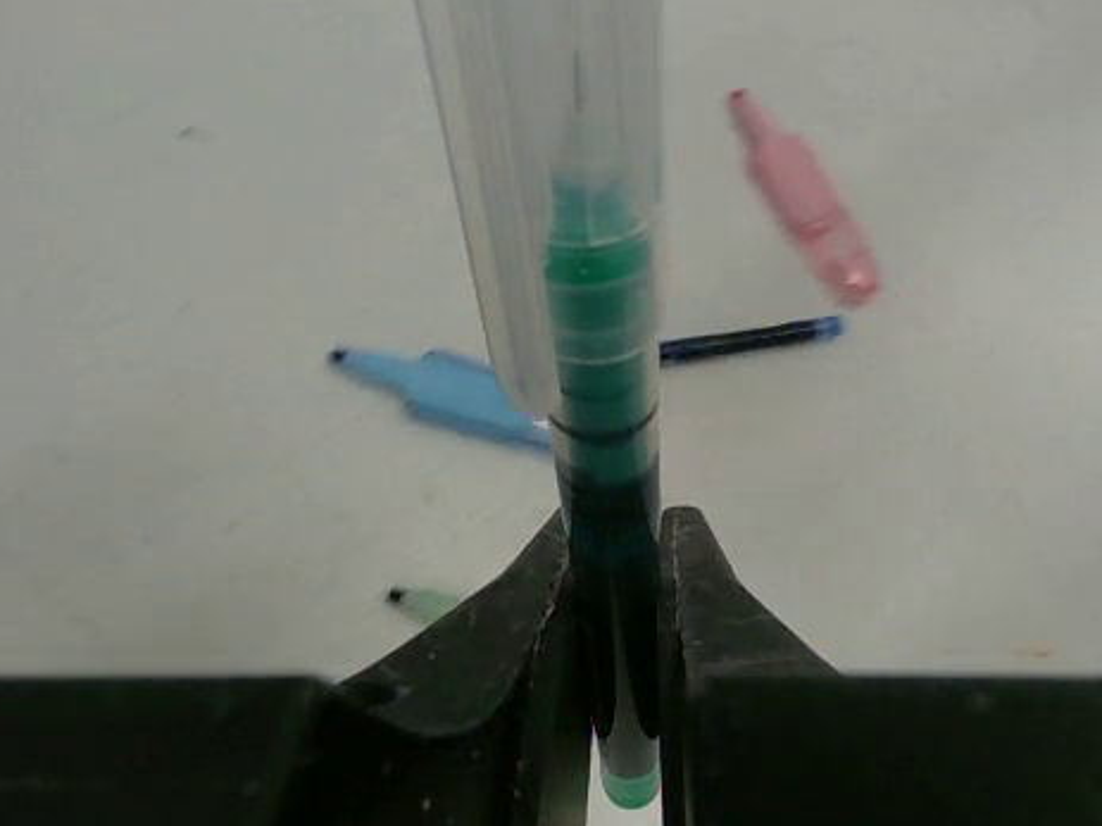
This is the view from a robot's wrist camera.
- the red pen measured width: 0.029 meters
- the red pen size along longest axis: 0.116 meters
